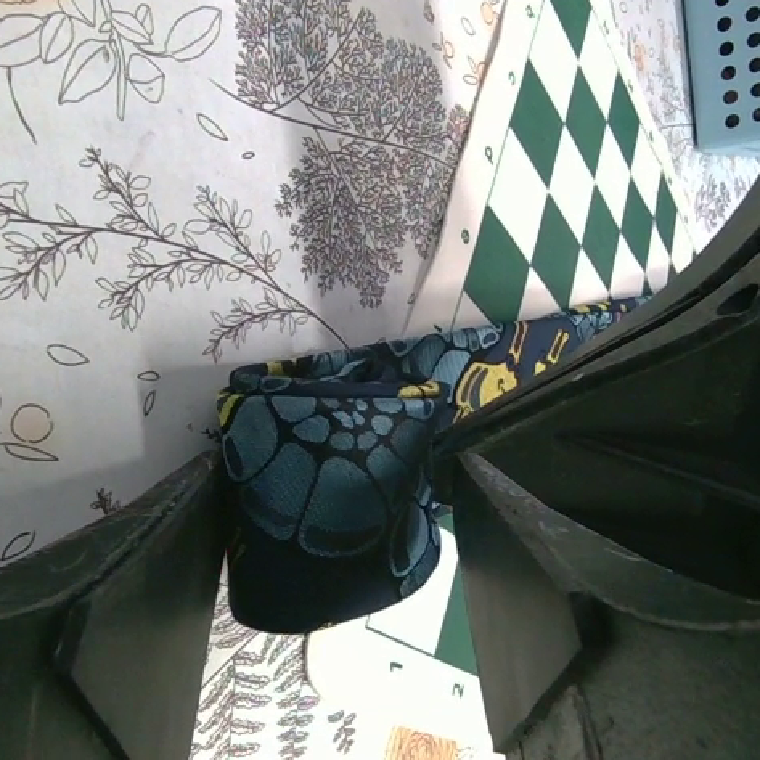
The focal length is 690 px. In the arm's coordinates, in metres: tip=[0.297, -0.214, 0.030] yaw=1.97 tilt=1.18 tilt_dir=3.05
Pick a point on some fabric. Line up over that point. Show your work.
Fabric: at (336, 415)
Where the gripper would land: (332, 468)
Error right in the picture ≈ -0.014 m
Error up in the picture ≈ 0.011 m
Picture right, in the arm's axes = (cos(yaw), sin(yaw)) = (cos(1.97), sin(1.97)) = (-0.389, 0.921)
Picture up, in the arm's axes = (-sin(yaw), cos(yaw)) = (-0.921, -0.389)
Move = error right × picture right + error up × picture up = -0.014 × (-0.389, 0.921) + 0.011 × (-0.921, -0.389) = (-0.005, -0.017) m
Goal = tip + move = (0.297, -0.214) + (-0.005, -0.017) = (0.292, -0.231) m
Distance to move = √((-0.005)² + (-0.017)²) = 0.018 m
Lined up already (within 0.02 m)? 0.018 < 0.02, so yes
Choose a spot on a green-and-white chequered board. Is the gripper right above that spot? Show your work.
Green-and-white chequered board: at (563, 238)
Where the gripper would land: (332, 468)
Error right in the picture ≈ 0.165 m
Error up in the picture ≈ 0.090 m
Picture right, in the arm's axes = (cos(yaw), sin(yaw)) = (cos(1.97), sin(1.97)) = (-0.389, 0.921)
Picture up, in the arm's axes = (-sin(yaw), cos(yaw)) = (-0.921, -0.389)
Move = error right × picture right + error up × picture up = 0.165 × (-0.389, 0.921) + 0.090 × (-0.921, -0.389) = (-0.147, 0.117) m
Goal = tip + move = (0.297, -0.214) + (-0.147, 0.117) = (0.150, -0.097) m
Distance to move = √((-0.147)² + 0.117²) = 0.188 m
Lined up (within 0.02 m)? 0.188 ≥ 0.02, so no
